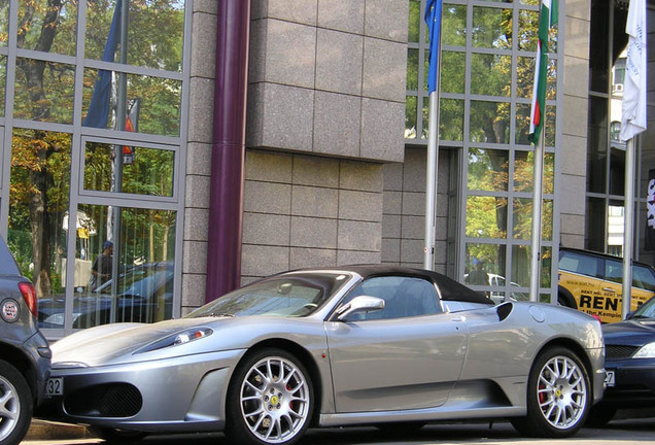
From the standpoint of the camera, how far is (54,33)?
500 inches

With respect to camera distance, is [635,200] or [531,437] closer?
[531,437]

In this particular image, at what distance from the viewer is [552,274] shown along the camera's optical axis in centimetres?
1872

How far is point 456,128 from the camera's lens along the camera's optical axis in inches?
731

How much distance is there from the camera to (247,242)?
539 inches

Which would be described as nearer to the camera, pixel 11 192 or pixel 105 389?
pixel 105 389

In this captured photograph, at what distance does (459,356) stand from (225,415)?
2.04m

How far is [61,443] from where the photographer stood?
26.0ft

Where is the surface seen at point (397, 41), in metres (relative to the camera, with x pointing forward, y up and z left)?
(14.93, 2.52, -0.97)

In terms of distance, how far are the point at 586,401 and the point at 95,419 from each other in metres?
4.07

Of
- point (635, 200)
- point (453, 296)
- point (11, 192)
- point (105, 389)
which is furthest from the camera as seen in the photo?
point (635, 200)

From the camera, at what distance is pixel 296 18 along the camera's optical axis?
13.9m

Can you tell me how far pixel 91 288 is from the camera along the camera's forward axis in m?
12.9

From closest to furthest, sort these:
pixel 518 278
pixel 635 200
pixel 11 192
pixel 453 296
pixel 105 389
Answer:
pixel 105 389, pixel 453 296, pixel 11 192, pixel 518 278, pixel 635 200

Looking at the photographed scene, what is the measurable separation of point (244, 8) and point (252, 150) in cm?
180

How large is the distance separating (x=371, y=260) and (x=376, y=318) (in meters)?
7.14

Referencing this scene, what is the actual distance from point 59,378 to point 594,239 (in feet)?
76.3

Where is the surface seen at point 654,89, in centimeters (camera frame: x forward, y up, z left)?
(3098, 386, -945)

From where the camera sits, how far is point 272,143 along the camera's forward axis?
1355 cm

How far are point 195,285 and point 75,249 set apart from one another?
157 cm

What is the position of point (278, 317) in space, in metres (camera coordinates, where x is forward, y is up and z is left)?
(7.41, -0.66, 0.34)

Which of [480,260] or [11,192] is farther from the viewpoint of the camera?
[480,260]

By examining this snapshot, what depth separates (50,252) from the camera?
1266 centimetres
